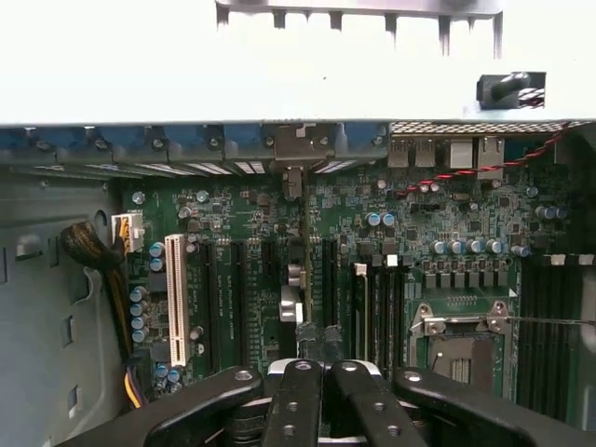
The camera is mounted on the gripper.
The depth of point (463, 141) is 0.224 metres.
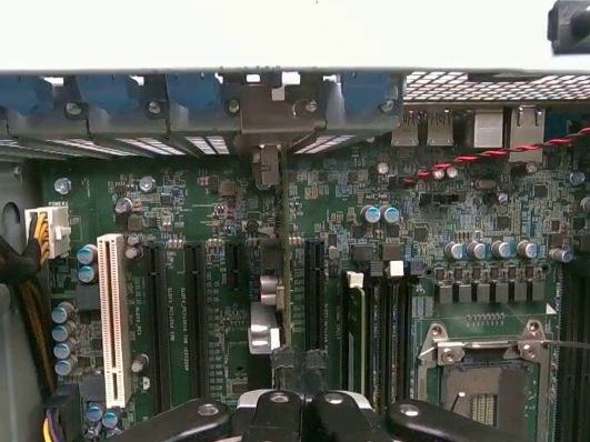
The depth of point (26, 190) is 0.209 metres.
